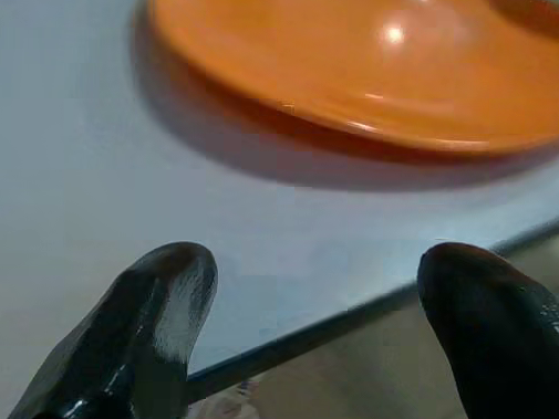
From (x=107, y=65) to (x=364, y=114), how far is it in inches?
3.83

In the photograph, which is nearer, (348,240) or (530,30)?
(348,240)

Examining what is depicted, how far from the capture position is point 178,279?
0.078 meters

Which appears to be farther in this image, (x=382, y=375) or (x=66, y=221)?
(x=382, y=375)

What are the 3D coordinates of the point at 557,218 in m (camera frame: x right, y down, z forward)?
(0.095, 0.003, 0.152)

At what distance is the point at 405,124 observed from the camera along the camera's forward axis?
16.6 cm

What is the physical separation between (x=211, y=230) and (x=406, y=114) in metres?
0.096

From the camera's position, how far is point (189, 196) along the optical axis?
0.438 ft

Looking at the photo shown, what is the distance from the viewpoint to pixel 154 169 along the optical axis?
0.138 meters

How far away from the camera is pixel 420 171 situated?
0.157 metres

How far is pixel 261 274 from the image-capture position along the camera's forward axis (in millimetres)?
120

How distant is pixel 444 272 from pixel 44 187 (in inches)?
4.31

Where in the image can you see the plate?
(387, 50)

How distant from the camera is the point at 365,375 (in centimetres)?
86.9

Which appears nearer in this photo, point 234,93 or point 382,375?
point 234,93

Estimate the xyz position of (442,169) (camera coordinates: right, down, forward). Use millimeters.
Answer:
(58, -14, 160)

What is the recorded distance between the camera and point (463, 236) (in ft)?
0.464

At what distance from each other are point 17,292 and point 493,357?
4.03 inches
